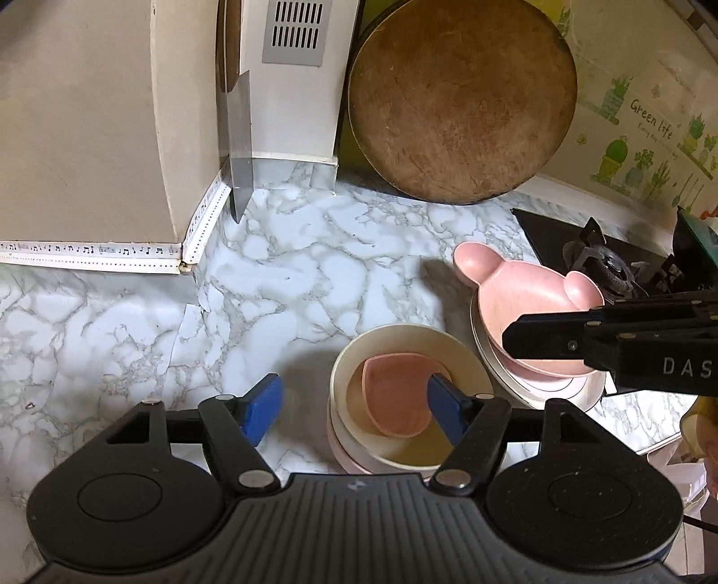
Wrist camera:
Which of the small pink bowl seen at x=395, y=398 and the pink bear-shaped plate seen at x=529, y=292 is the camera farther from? The pink bear-shaped plate, I'd say.
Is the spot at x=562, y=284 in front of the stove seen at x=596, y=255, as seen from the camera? yes
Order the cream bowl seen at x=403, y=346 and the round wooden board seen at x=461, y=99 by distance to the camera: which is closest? The cream bowl is nearer the lens.
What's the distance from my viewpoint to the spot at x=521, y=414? Its depth is about 9 cm.
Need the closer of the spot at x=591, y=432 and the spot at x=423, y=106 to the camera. The spot at x=591, y=432.
